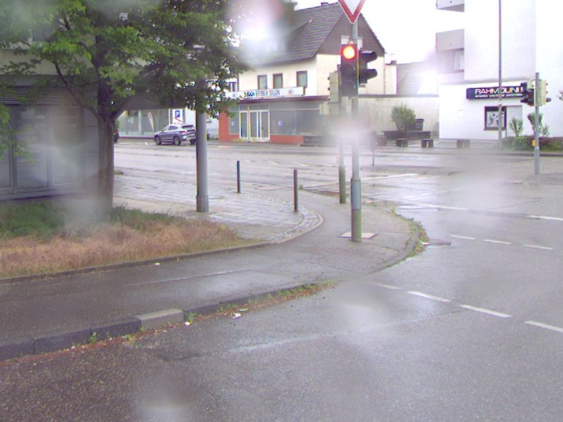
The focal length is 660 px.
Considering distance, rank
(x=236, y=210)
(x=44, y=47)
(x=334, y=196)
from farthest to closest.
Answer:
1. (x=334, y=196)
2. (x=236, y=210)
3. (x=44, y=47)

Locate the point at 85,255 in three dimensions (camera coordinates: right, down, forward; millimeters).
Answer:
(-2209, 494, 7305)

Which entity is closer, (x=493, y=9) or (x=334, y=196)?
(x=334, y=196)

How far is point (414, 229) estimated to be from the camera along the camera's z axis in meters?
12.7

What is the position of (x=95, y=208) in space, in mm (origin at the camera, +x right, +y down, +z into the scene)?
(-2760, -22, 9619)

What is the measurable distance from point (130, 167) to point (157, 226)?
1885 centimetres

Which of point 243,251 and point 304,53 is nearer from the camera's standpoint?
point 243,251

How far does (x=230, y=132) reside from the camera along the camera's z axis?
5484 cm

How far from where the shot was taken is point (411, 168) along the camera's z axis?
26682 mm

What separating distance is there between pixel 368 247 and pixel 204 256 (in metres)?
3.01

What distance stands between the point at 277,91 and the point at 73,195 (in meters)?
38.7

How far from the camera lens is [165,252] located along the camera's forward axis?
821cm

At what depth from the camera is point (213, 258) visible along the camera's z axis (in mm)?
8417

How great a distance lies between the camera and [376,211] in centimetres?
1479

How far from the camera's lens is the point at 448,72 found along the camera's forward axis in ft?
152

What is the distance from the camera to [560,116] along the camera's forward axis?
38709mm

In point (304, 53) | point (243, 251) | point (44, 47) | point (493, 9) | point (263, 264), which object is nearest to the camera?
point (44, 47)

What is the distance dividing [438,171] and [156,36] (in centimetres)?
1777

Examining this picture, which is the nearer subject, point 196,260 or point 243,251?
point 196,260

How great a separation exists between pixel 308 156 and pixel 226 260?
2577 cm

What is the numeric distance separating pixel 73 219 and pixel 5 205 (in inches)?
93.8

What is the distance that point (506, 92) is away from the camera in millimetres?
40583

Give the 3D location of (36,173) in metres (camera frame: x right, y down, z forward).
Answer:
(-4.89, -0.70, 12.71)
